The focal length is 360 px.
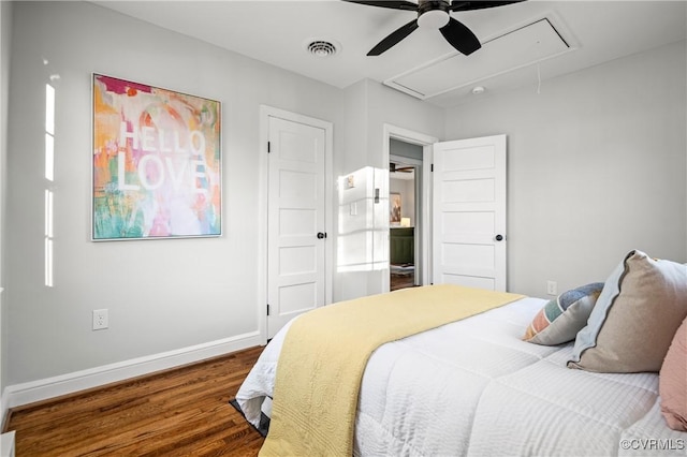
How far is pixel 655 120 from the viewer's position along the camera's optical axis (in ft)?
9.64

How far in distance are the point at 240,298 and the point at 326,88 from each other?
2186 millimetres

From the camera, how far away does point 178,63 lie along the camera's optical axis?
2.70 m

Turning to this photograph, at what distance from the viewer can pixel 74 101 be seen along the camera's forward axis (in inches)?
89.1

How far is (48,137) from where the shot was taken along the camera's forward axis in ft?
7.11

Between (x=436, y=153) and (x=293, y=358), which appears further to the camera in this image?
(x=436, y=153)

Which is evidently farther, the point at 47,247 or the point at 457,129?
the point at 457,129

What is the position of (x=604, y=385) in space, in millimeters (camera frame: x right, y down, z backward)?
(720, 433, -1000)

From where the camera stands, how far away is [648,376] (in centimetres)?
105

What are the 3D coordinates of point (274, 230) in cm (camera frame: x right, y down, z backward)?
(-61, 1, -321)

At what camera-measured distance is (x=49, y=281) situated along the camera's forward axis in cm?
218

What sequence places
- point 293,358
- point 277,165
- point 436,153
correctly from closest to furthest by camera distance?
point 293,358 → point 277,165 → point 436,153

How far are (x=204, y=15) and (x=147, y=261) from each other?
1.74 metres

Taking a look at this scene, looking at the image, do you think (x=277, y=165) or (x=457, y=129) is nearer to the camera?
(x=277, y=165)

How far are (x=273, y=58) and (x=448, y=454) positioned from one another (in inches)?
121

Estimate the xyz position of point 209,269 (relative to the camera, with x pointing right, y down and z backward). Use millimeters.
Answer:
(-1045, 323, -2840)

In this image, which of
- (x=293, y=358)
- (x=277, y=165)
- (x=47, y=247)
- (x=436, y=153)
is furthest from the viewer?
(x=436, y=153)

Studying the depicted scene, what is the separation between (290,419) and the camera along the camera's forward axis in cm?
146

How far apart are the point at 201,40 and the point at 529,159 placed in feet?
10.5

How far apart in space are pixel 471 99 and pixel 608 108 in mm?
1314

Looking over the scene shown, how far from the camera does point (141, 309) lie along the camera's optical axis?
2518 mm

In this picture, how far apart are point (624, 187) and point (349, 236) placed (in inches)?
95.3

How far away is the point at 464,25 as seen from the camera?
95.6 inches
